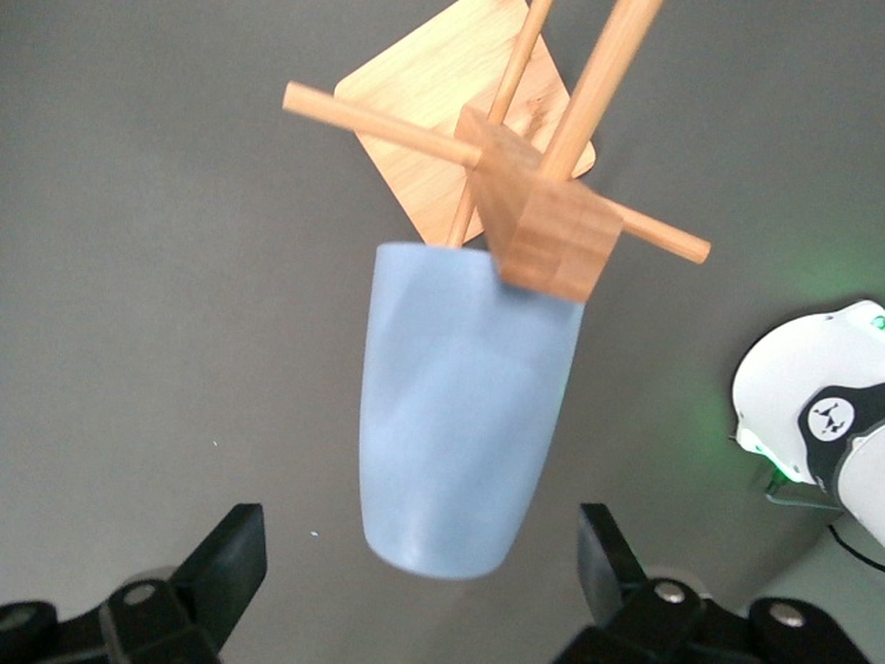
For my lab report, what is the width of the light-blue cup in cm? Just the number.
6.6
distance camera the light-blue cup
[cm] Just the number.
15.8
